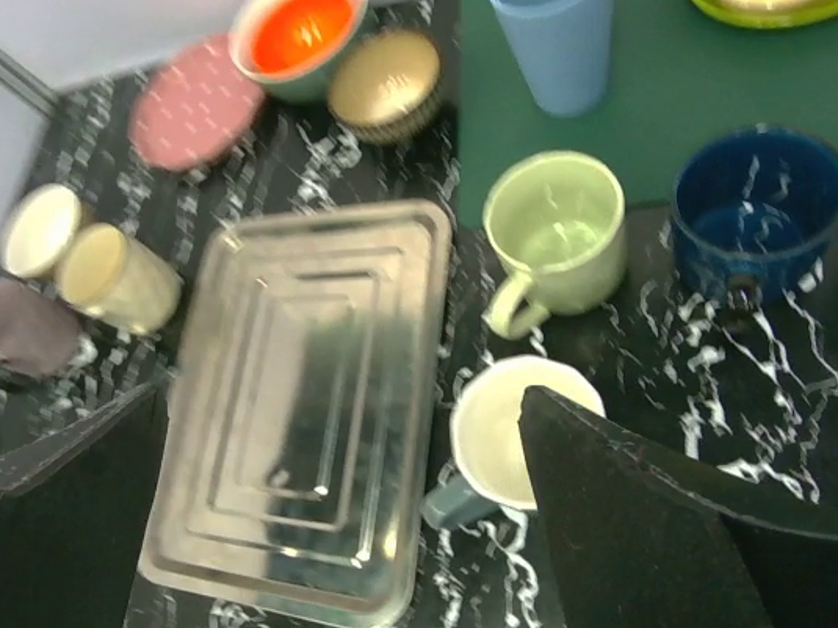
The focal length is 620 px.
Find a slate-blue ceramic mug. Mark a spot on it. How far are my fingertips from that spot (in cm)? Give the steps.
Where the fingertips would meet: at (341, 401), depth ≈ 14.9 cm
Slate-blue ceramic mug: at (758, 198), depth ≈ 39.4 cm
Ahead = object depth - fingertip depth = 39.4 - 14.9 = 24.5 cm
Right of the fingertips ≈ 26.8 cm
Down from the fingertips ≈ -9.9 cm
Distance = √(ahead² + right² + down²) = √(24.5² + 26.8² + (-9.9)²) = 37.6 cm
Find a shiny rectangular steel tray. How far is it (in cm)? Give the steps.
Position in the image: (285, 511)
Opposite edges: (270, 608), (342, 210)
Apparent size = √((342 - 270)² + (608 - 210)²) = 404 px
Real size ≈ 34.2 cm
Distance from the camera = focal length · real size / apparent size = 620 · 34.2 / 404 = 52.5 cm
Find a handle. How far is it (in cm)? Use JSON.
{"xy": [511, 321], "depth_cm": 42.8}
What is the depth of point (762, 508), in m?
0.074
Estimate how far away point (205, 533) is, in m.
0.513
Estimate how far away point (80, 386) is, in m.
0.642
